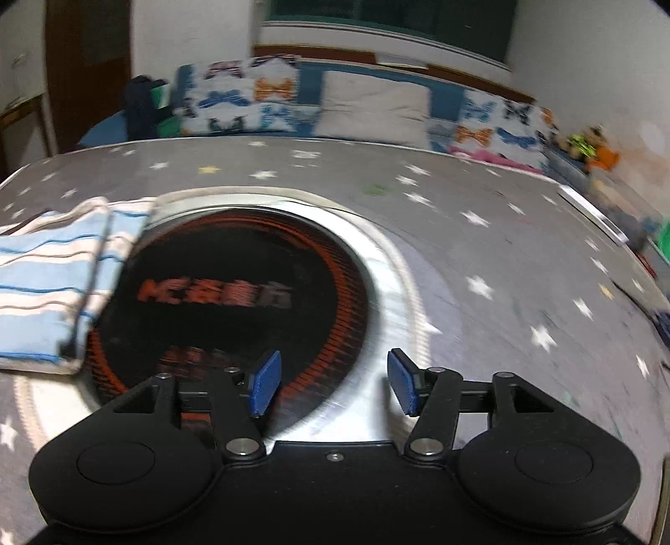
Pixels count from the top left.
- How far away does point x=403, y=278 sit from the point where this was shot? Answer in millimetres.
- It's about 247 millimetres away.
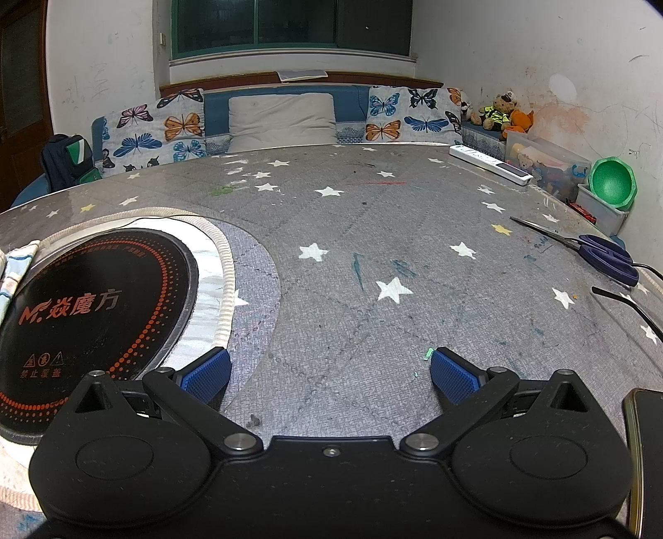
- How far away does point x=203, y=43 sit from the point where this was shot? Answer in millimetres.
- It's about 1755 millimetres away.
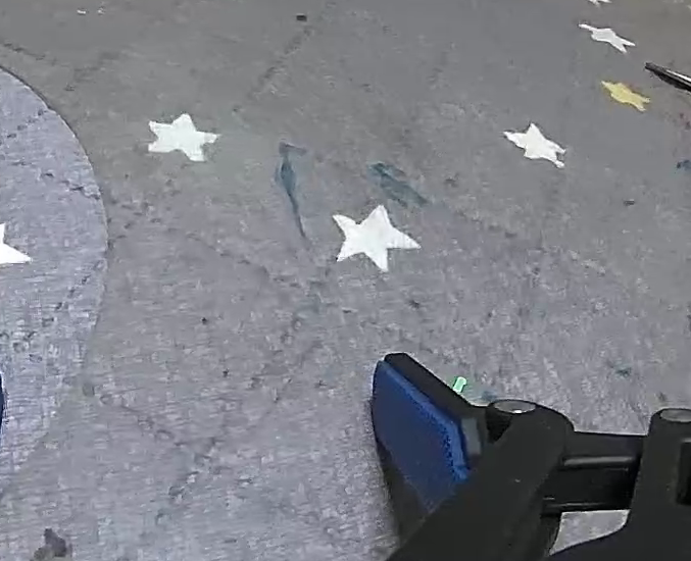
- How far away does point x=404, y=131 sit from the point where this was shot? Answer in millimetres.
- It's about 260 millimetres away.
